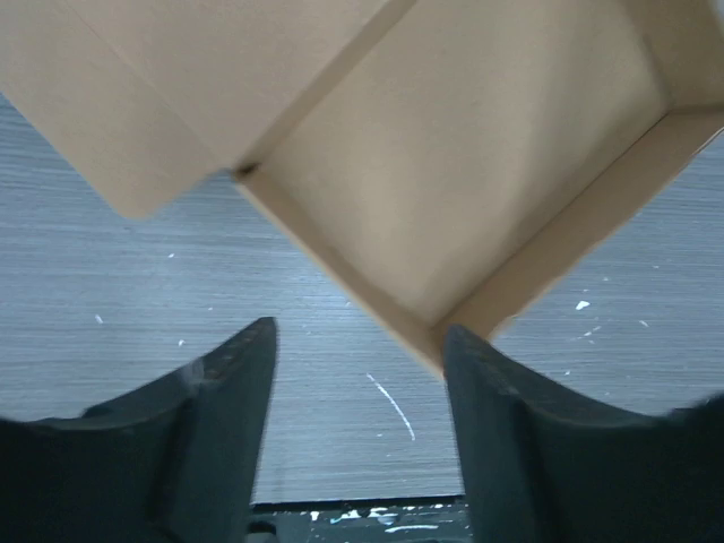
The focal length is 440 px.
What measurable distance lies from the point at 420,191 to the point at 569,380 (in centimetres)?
21.7

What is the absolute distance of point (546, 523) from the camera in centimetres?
6.9

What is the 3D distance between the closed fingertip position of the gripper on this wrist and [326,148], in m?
0.173

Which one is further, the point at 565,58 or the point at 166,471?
the point at 565,58

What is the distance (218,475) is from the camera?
0.089m

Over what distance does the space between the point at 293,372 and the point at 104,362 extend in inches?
5.31

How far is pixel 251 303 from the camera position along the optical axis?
31.7cm

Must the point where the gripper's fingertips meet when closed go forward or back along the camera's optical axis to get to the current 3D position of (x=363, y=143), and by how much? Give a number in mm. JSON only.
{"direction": "forward", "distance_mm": 143}

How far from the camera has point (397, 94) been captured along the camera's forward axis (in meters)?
0.286

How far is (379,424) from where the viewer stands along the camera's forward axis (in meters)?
0.367

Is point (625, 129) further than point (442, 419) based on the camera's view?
No

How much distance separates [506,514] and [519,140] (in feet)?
0.906

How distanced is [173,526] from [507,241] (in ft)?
0.982

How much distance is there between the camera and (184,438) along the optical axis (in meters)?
0.073

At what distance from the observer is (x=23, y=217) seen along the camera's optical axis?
276mm

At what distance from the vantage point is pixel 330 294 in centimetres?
32.4

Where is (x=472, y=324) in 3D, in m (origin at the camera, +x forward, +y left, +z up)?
(0.317, -0.078, -0.036)

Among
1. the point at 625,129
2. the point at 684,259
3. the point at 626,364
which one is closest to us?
the point at 625,129

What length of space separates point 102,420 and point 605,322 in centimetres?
38.9

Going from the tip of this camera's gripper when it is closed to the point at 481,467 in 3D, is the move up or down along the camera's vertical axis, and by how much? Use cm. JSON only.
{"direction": "down", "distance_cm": 2.7}

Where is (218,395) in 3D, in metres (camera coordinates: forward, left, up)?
(0.089, 0.029, -0.025)

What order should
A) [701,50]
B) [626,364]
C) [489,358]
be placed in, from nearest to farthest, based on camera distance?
1. [489,358]
2. [701,50]
3. [626,364]

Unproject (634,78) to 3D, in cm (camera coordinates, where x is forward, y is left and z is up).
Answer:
(30.7, -19.0, 13.6)

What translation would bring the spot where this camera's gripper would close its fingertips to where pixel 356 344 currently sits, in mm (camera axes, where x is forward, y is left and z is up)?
(191, 2, -37)

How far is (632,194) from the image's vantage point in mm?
290

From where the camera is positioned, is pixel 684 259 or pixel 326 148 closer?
pixel 326 148

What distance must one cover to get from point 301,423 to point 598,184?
0.290 metres
